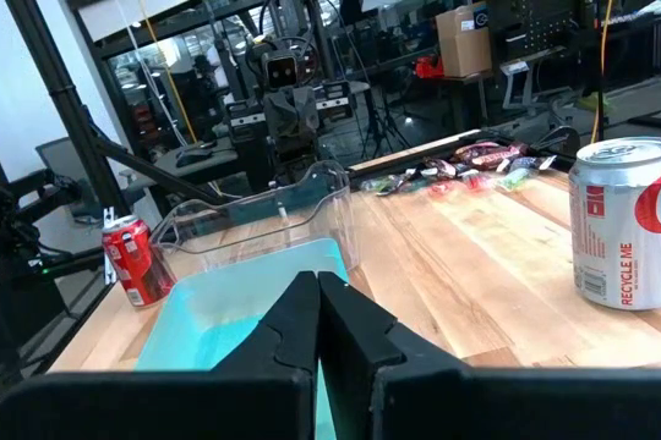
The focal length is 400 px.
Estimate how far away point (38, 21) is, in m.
0.635
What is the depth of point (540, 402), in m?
0.036
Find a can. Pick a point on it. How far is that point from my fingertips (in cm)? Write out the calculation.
Where the fingertips would meet: at (322, 287), depth ≈ 10.9 cm
Can: at (619, 170), depth ≈ 26.8 cm
Forward = object depth - fingertip depth = 26.8 - 10.9 = 15.9 cm
Right of the fingertips ≈ 21.9 cm
Down from the fingertips ≈ -5.2 cm
Total distance = √(forward² + right² + down²) = √(15.9² + 21.9² + (-5.2)²) = 27.6 cm
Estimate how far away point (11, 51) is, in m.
2.869
